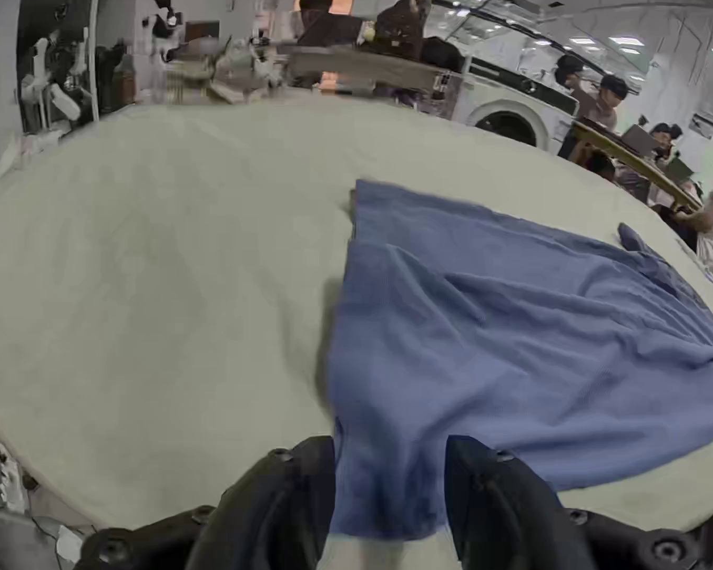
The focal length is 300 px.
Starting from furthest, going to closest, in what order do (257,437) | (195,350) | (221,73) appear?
(221,73) → (195,350) → (257,437)

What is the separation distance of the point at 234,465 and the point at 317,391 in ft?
0.190

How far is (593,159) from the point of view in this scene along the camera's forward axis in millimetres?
1730

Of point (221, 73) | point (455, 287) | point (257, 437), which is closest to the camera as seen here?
point (257, 437)

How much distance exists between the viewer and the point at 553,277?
250 millimetres

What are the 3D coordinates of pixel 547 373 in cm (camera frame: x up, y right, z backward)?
(-5.9, 13.0, -17.1)

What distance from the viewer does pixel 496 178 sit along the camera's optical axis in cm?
45.8

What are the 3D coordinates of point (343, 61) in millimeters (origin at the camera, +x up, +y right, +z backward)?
(1056, -88, -1172)

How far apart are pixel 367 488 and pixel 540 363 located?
14.1 cm

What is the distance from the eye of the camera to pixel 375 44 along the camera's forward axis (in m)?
1.069

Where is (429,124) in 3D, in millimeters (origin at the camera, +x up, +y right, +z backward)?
(439, 188, -726)

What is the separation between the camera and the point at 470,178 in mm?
421

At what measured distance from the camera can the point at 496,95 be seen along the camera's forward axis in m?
1.115

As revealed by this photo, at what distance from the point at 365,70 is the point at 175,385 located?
1.530 m

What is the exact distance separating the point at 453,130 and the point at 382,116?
21.2 cm

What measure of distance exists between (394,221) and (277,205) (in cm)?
11.1

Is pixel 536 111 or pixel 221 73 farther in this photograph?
pixel 536 111

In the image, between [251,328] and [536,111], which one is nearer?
[251,328]

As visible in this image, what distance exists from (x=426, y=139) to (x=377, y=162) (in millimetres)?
243

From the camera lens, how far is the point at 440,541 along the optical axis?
0.105m

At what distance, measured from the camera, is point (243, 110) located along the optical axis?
1.837 feet

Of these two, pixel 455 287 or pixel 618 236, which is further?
pixel 618 236

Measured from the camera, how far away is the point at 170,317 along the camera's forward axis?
0.170 meters
